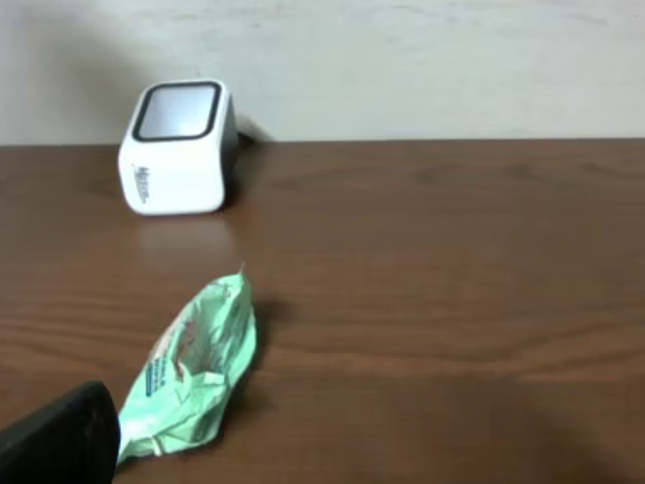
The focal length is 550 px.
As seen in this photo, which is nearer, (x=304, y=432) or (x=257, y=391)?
(x=304, y=432)

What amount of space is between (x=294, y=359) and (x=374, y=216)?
0.557ft

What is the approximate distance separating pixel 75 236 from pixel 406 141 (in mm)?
334

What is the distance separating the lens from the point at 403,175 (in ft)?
1.733

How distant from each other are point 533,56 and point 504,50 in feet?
0.099

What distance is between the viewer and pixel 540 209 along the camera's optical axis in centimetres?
45.1

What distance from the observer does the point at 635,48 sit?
501 mm

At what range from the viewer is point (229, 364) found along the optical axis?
12.27 inches

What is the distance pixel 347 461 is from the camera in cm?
27.7

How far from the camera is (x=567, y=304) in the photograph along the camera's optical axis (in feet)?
1.147

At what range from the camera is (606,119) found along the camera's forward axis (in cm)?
54.6

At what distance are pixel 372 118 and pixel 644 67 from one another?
0.919 feet

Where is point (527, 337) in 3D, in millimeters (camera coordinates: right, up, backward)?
(127, -59, -331)

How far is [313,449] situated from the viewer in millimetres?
286

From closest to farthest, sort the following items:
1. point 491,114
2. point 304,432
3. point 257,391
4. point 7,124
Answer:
point 304,432, point 257,391, point 491,114, point 7,124

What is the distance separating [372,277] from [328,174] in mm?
178

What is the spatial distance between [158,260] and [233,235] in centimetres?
6.1

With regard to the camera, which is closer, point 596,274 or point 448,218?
point 596,274

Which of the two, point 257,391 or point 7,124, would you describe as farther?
point 7,124

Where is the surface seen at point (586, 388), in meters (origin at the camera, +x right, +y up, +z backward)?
(0.146, -0.081, -0.293)

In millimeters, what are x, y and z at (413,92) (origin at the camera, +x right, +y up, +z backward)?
(96, 157, -567)

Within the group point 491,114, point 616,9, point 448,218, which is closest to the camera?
point 448,218

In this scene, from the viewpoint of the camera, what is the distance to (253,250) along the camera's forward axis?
1.465 feet
